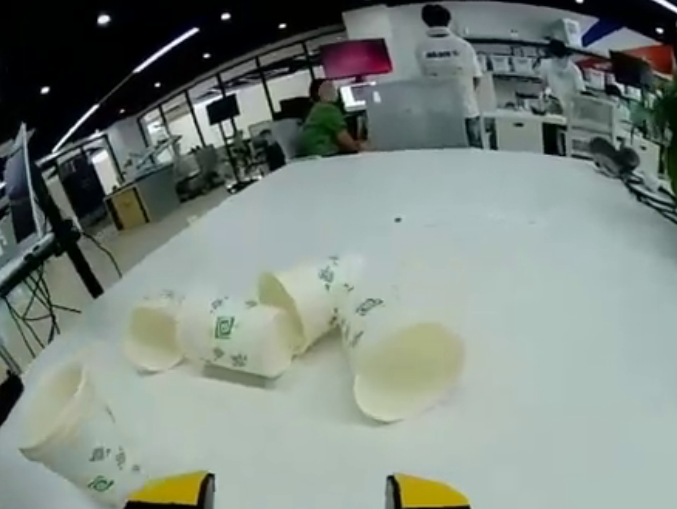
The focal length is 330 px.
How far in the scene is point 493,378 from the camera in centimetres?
20.9

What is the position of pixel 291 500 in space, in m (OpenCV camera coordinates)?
(-0.025, 0.145, 0.151)

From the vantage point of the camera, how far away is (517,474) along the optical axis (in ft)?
0.457

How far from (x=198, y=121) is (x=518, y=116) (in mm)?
4845

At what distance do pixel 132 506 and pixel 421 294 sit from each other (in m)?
0.297

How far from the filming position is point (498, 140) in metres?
2.252

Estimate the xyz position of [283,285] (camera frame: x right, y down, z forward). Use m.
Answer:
(-0.042, 0.023, 0.245)

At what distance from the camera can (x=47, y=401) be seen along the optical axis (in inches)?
5.59

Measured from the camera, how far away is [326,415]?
20.8cm

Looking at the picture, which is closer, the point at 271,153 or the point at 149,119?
the point at 271,153

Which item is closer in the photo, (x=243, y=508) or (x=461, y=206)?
(x=243, y=508)

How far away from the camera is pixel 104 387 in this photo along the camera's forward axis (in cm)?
26.6

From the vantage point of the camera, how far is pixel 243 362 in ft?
0.755

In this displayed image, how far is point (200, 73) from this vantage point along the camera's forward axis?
4623mm

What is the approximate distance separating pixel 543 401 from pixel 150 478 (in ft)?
0.968

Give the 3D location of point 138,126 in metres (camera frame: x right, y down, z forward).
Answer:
(-3.670, -2.689, 5.068)

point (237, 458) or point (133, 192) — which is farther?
point (133, 192)

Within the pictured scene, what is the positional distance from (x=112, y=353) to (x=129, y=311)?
0.337 feet

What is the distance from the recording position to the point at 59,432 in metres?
0.108

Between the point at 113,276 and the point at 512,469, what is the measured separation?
341.7 centimetres

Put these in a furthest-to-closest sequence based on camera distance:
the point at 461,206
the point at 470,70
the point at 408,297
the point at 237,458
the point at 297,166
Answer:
the point at 470,70 > the point at 297,166 > the point at 461,206 > the point at 408,297 > the point at 237,458

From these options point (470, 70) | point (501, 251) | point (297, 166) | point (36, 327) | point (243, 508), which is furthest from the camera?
point (36, 327)

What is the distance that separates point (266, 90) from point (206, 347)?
526.2 cm
